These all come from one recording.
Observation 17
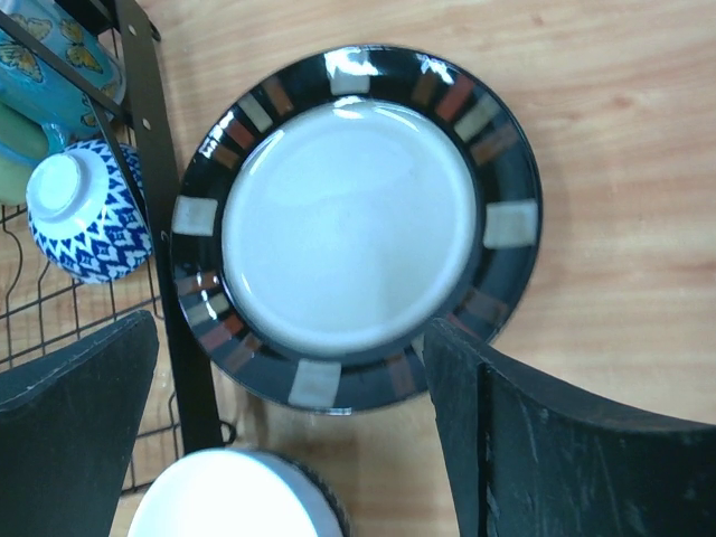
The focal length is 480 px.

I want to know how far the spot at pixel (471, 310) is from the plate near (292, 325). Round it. 10 cm.
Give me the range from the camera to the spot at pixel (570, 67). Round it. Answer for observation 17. 33 cm.
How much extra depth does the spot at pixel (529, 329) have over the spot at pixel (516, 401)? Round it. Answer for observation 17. 21 cm.
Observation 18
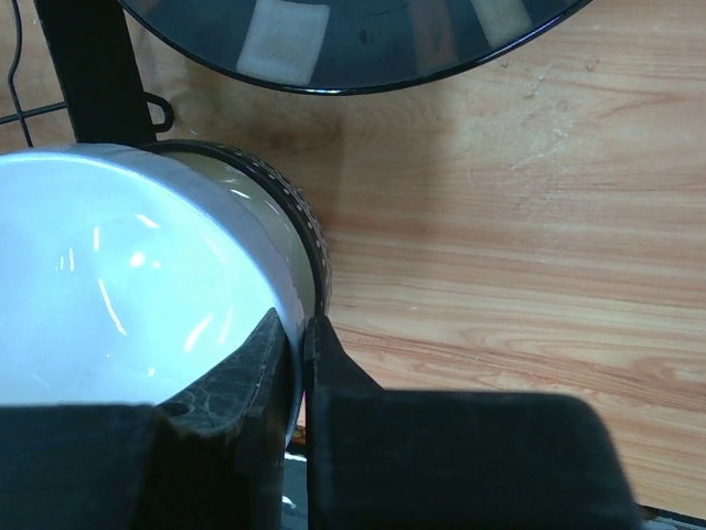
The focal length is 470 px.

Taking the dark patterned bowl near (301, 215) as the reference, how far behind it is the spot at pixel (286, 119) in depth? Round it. 5 cm.
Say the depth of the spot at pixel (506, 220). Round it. 21 cm.
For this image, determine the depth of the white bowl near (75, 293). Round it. 16 cm.
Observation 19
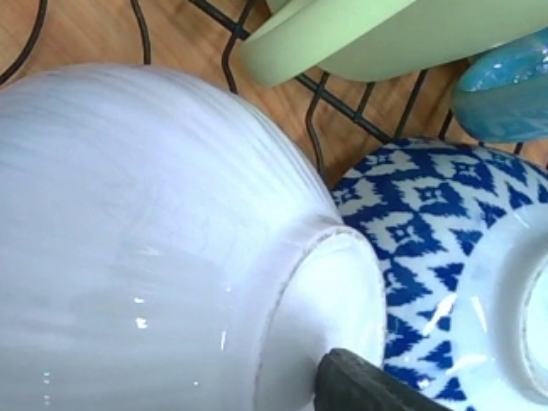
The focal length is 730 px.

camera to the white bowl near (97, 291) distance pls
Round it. 11 cm.
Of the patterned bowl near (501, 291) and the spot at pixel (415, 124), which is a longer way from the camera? The spot at pixel (415, 124).
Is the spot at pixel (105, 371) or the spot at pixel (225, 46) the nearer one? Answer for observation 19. The spot at pixel (105, 371).
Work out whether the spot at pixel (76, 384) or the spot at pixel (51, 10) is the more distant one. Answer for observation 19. The spot at pixel (51, 10).
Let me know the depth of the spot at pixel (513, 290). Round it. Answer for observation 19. 22 cm.
